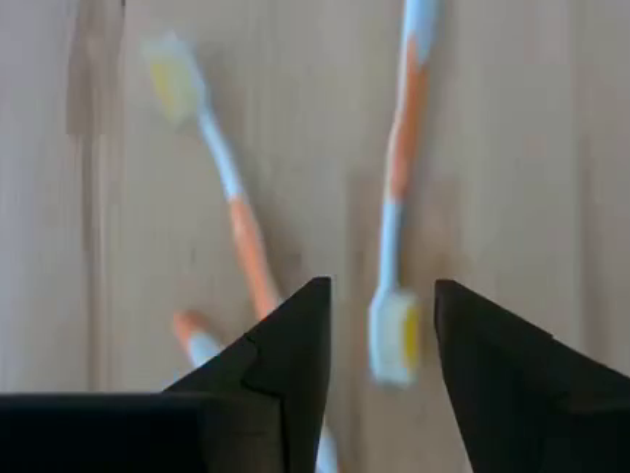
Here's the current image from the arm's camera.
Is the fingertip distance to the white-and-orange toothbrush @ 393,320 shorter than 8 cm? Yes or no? yes
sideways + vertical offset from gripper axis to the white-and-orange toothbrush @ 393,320 0.8 cm right and 3.6 cm down
